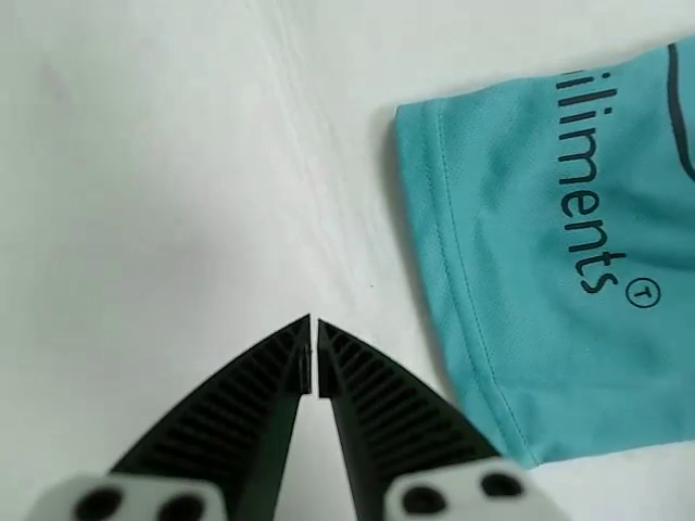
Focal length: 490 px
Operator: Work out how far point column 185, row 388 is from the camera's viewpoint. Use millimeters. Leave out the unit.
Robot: 246
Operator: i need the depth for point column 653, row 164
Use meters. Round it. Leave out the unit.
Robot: 0.18
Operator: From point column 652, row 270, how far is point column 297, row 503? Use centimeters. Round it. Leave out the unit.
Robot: 19
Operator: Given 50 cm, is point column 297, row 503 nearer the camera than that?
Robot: Yes.
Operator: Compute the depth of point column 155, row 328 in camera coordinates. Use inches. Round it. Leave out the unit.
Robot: 10
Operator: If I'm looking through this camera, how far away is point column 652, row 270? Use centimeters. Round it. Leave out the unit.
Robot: 19
